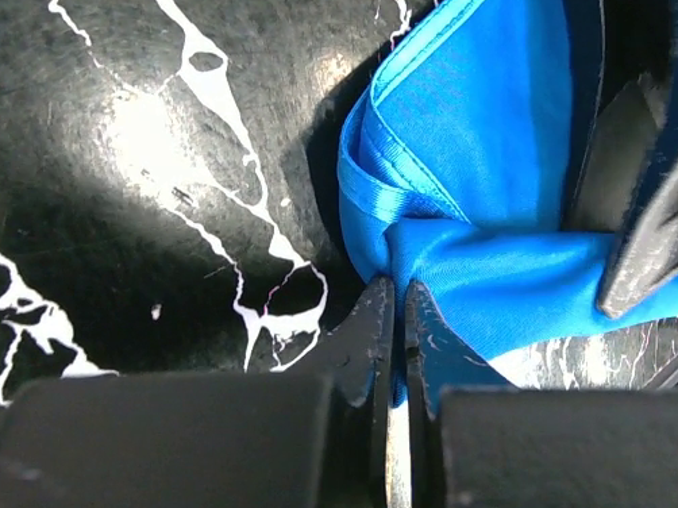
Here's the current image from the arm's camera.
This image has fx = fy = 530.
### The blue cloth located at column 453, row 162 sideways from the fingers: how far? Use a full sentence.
The side-to-side move that centers the gripper on the blue cloth located at column 453, row 162 is 0.6 in to the right.

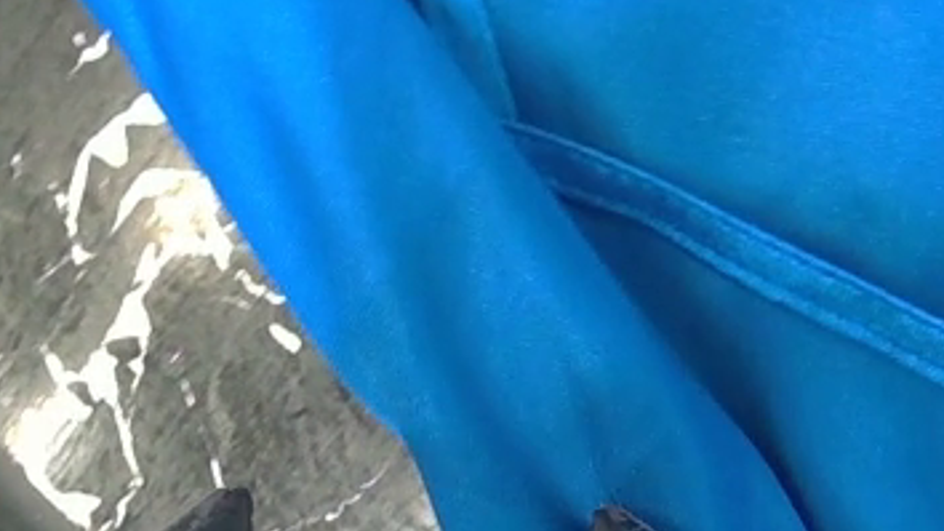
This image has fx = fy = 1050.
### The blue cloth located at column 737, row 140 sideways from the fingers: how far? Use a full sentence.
The side-to-side move that centers the gripper on the blue cloth located at column 737, row 140 is 1.8 in to the right.

